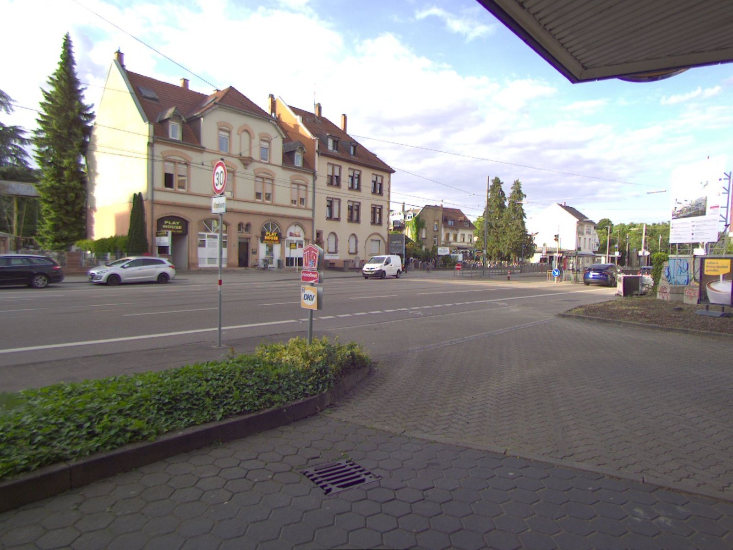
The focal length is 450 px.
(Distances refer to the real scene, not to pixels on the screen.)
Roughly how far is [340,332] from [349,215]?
3988cm

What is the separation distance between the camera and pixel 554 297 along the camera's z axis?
19816 millimetres

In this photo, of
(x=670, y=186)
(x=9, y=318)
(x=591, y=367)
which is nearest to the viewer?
(x=591, y=367)

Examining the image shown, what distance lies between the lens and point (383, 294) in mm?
19364

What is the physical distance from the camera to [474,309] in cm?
1546

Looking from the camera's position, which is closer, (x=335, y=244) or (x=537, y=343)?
(x=537, y=343)

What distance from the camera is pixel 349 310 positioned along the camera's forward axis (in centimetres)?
1429

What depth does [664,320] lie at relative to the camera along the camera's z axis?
35.3 ft

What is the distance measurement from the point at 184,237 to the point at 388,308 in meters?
25.4

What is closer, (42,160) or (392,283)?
(392,283)

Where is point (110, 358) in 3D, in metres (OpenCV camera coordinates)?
(-3.99, 1.25, 7.06)

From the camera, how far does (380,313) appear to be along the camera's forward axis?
45.6 ft

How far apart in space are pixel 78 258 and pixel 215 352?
24.0m

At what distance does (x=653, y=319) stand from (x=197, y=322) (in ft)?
36.9

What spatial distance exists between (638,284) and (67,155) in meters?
43.7

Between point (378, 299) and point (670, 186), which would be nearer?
point (378, 299)

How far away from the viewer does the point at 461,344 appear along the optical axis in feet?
29.2

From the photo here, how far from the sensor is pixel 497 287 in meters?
25.5

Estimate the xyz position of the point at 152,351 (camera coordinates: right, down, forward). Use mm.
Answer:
(-3597, 1237, 7598)

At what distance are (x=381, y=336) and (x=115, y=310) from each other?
25.7 feet

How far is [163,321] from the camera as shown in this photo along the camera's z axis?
11.3 m

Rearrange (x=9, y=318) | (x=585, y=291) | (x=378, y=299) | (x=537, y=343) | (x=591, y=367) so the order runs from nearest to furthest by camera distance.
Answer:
(x=591, y=367)
(x=537, y=343)
(x=9, y=318)
(x=378, y=299)
(x=585, y=291)

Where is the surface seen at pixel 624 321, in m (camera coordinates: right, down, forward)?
(6.52, 1.12, 11.35)
